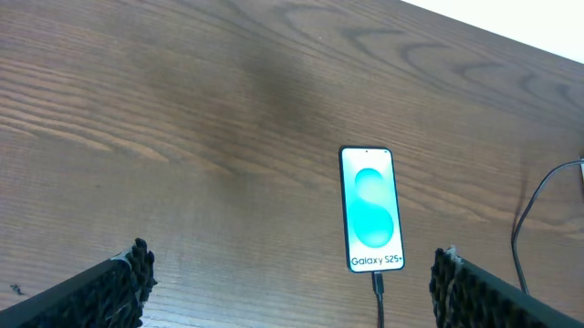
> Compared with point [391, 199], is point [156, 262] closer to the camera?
Yes.
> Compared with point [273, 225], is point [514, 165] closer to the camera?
No.
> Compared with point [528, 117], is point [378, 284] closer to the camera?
Yes.
